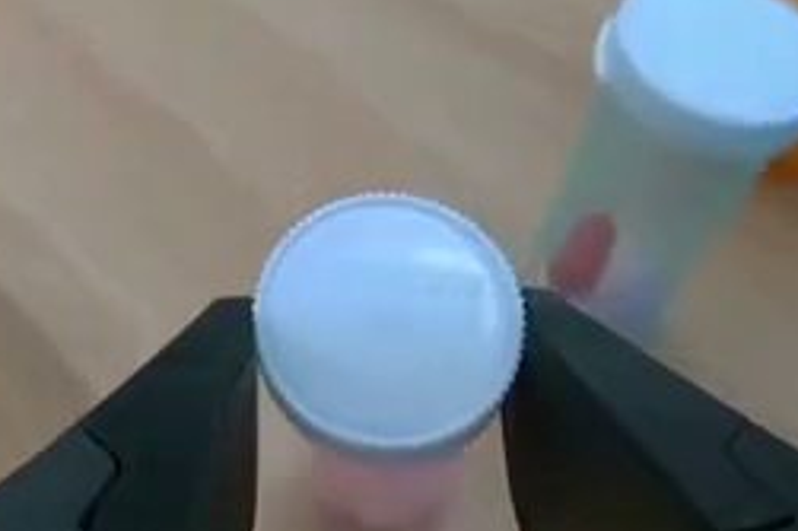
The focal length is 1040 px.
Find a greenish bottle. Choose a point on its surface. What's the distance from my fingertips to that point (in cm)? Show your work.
Where the fingertips would meet: pixel (375, 338), depth ≈ 10.9 cm
Greenish bottle: pixel (691, 128), depth ≈ 12.5 cm
Forward = object depth − fingertip depth = 12.5 − 10.9 = 1.6 cm
Right of the fingertips ≈ 4.0 cm
Down from the fingertips ≈ -2.3 cm
Distance = √(forward² + right² + down²) = √(1.6² + 4.0² + (-2.3)²) = 4.9 cm
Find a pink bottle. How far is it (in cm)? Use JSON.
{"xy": [386, 351], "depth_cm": 9.6}
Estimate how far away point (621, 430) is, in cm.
7.5
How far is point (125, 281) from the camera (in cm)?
17.1
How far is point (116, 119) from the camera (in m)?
0.19
